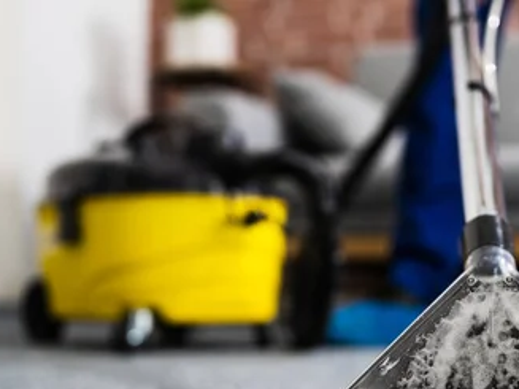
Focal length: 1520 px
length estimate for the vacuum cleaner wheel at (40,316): 0.09 m
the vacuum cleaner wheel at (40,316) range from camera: 2.17 m
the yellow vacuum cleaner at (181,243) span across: 0.38 m
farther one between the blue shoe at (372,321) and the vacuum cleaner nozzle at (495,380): The blue shoe
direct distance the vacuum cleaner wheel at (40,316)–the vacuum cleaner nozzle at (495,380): 1.16 m
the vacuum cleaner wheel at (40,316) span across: 0.04 m
